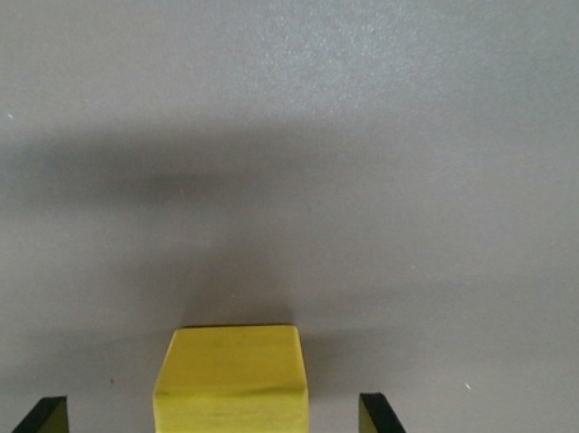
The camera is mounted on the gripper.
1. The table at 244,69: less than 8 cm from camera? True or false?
False
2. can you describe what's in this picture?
a yellow block sits on a plain grey surface, with the dark tips of a gripper showing at the bottom edge on either side of it.
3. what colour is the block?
yellow
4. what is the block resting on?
a flat, plain surface
